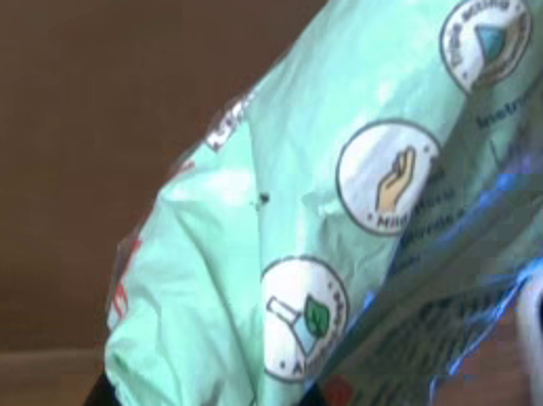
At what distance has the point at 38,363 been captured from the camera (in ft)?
1.729

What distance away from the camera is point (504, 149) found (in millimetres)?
92

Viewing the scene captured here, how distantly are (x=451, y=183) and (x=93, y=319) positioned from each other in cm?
40.3

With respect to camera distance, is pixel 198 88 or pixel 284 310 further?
pixel 198 88

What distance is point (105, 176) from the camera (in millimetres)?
314

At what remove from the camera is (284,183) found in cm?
8.1

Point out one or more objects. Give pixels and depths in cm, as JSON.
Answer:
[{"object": "pouch", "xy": [405, 193], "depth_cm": 8.0}]

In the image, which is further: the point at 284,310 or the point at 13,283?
the point at 13,283

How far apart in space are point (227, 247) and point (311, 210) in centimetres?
1.2

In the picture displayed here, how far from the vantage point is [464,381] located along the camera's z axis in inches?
13.98

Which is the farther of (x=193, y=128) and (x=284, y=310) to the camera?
(x=193, y=128)

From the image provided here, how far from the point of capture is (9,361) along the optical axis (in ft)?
1.783

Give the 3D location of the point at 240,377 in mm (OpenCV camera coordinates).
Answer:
(-4, 19, 76)

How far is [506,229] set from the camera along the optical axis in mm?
102

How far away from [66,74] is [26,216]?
12.0 centimetres

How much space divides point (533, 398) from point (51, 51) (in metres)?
0.217

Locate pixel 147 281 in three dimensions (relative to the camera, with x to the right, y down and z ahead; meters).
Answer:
(-0.015, 0.010, 0.083)

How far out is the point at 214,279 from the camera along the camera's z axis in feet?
0.268
